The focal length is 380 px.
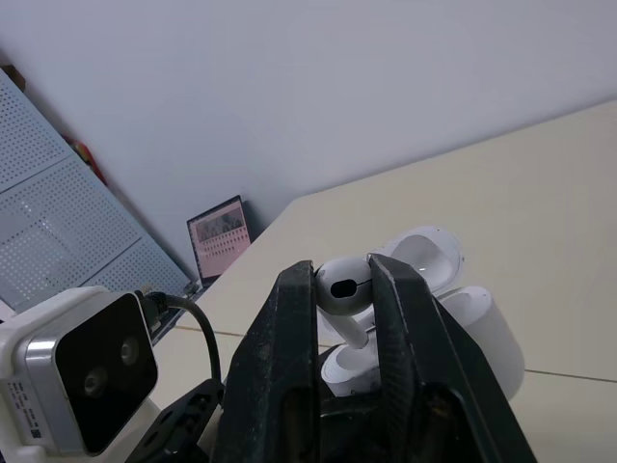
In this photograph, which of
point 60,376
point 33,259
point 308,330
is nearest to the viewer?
point 308,330

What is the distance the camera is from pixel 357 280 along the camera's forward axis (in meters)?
0.098

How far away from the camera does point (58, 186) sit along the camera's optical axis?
3.931 ft

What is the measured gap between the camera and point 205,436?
128mm

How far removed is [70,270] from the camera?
1213mm

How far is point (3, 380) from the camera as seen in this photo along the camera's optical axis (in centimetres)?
11.3

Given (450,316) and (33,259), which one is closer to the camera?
(450,316)

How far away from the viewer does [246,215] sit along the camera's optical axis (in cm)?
99.5

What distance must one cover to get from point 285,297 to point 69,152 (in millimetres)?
1414

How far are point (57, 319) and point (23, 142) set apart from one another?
1.334m

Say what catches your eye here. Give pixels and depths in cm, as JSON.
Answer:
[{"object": "earbud", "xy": [340, 285], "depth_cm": 9.8}]

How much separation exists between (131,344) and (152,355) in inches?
0.48

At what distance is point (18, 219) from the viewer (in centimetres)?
113.7

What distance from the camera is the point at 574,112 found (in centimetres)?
49.7

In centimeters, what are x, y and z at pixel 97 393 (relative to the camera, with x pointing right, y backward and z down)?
(-7.1, -12.5, 5.4)

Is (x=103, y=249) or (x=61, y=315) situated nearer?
(x=61, y=315)

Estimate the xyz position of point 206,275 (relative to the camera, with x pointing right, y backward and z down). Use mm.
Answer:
(-296, -1080, 123)
